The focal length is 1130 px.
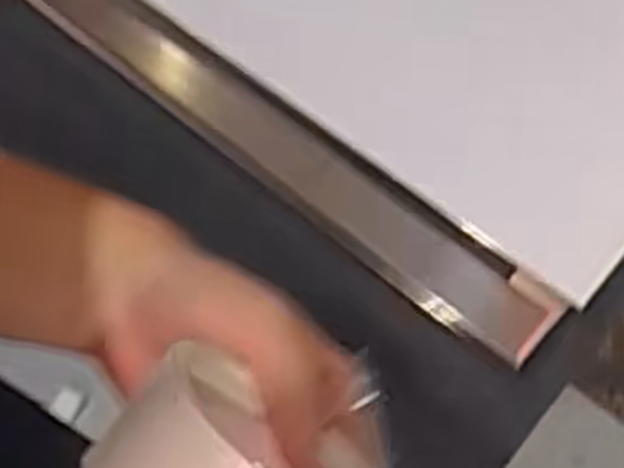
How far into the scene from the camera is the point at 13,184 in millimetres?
439

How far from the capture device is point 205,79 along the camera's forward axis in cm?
93.7

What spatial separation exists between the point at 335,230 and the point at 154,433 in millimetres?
570

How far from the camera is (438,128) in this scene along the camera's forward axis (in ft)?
4.752

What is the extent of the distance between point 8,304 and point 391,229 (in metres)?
0.469

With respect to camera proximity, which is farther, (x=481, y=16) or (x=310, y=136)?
(x=481, y=16)

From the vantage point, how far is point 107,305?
1.408ft

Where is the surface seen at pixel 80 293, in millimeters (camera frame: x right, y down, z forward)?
(-89, 23, 434)

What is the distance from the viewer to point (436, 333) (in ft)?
2.859

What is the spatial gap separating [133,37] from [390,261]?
29.6cm

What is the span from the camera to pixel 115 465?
1.080 feet

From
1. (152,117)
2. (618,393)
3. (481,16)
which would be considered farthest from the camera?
(481,16)

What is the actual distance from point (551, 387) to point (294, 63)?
0.835m

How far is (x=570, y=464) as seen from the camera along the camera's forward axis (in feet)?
4.993

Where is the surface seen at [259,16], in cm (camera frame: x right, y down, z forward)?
(-7.4, -30.7, 158.7)

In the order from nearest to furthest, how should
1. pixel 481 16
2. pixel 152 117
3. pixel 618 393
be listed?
pixel 618 393 → pixel 152 117 → pixel 481 16

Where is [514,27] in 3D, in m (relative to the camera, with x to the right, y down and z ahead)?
(0.234, -0.237, 1.294)

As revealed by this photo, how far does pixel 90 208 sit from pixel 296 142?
480 millimetres

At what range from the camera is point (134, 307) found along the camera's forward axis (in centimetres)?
42.1

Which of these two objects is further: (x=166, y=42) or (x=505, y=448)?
(x=166, y=42)

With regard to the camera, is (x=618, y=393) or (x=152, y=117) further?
(x=152, y=117)

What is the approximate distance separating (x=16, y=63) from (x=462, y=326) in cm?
44.6

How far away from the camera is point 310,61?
1.562 m
